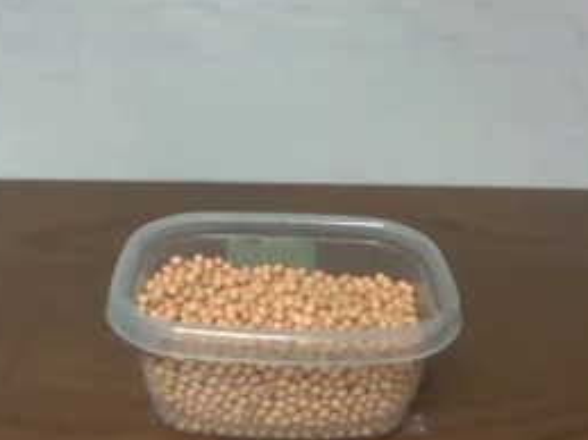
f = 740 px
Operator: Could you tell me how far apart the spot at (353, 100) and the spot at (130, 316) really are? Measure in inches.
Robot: 13.6 inches
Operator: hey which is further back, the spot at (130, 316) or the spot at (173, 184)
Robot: the spot at (173, 184)
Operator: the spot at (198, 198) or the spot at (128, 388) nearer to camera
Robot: the spot at (128, 388)
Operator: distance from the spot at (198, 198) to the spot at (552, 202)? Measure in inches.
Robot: 11.5 inches
